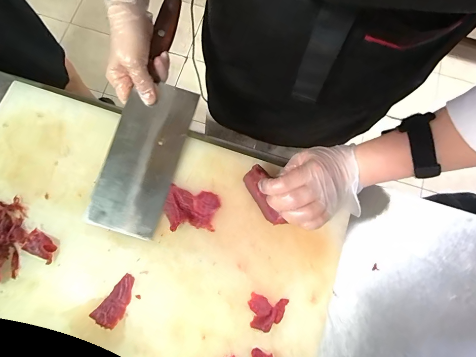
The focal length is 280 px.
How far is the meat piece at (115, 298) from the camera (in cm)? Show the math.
Edge pixels: (134, 279), (96, 322)
Actual size ≈ 6.8 cm
Apparent size = √((134 − 96)² + (322 − 279)²) = 57 px
Distance from the camera = focal length × actual size ÷ apparent size = 280 × 6.8 ÷ 57 = 33.4 cm
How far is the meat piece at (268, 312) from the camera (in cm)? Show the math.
Edge pixels: (248, 302), (288, 302)
Actual size ≈ 4.8 cm
Apparent size = 288 − 248 = 40 px
Distance from the camera = focal length × actual size ÷ apparent size = 280 × 4.8 ÷ 40 = 33.6 cm
